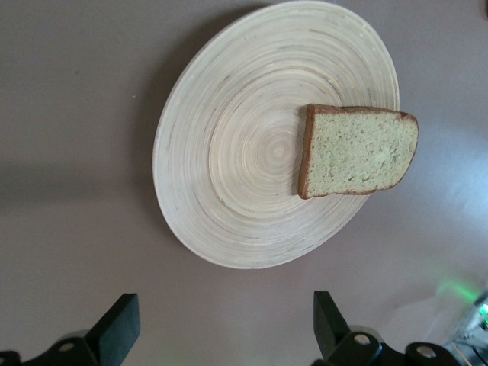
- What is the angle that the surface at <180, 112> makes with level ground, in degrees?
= 32
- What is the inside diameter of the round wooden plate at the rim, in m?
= 0.283
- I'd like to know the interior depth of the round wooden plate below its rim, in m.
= 0.031
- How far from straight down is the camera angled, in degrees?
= 37
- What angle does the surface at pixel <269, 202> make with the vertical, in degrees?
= 84
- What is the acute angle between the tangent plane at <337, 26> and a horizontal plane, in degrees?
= 22
